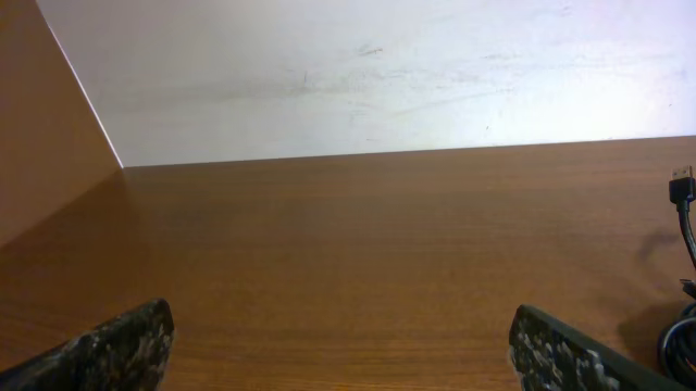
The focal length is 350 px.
For this image, determine the depth of pixel column 600, row 48. (in m) Digits only.

0.508

What's the straight distance from pixel column 86, row 226 over to pixel column 111, row 294? (in m) Digits only.

0.199

how much farther is pixel column 249, row 73 compared to pixel column 111, row 294
(in m) Digits only.

0.210

How far does pixel column 398, row 281 lie from the point of view of this shot? (in m) Digits only.

0.347

